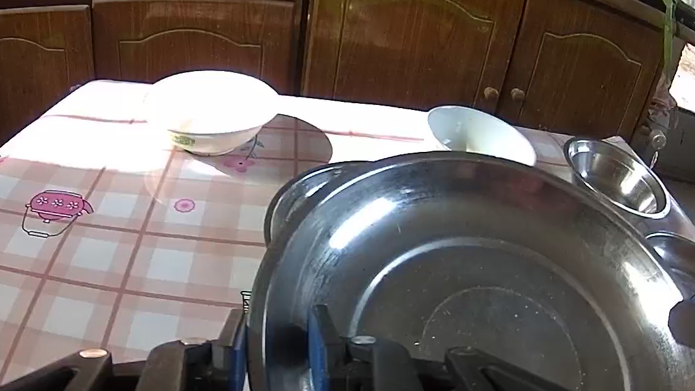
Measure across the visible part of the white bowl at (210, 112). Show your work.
Real size ≈ 14.1 cm
Opposite edges: (145, 112), (277, 112)
Size in the image = 277 − 145 = 132 px
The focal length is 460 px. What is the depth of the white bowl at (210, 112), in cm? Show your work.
Depth = focal length × real size / size in the image = 460 × 14.1 / 132 = 49.1 cm
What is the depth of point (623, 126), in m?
0.79
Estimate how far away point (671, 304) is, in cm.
15.1
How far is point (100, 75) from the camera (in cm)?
79.7
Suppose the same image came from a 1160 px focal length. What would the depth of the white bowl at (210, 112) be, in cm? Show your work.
Depth = focal length × real size / size in the image = 1160 × 14.1 / 132 = 123.9 cm
